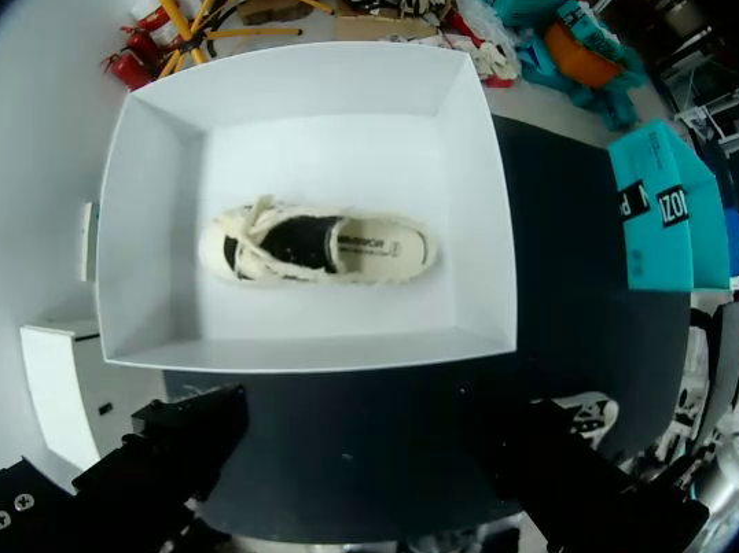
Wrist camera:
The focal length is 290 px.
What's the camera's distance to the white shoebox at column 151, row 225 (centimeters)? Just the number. 27.8
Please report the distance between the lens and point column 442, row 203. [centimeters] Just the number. 35.5
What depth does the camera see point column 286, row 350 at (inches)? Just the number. 10.6
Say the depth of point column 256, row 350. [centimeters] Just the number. 26.9
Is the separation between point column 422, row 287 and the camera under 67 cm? yes
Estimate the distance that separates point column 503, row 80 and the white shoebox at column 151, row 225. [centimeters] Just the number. 168.8
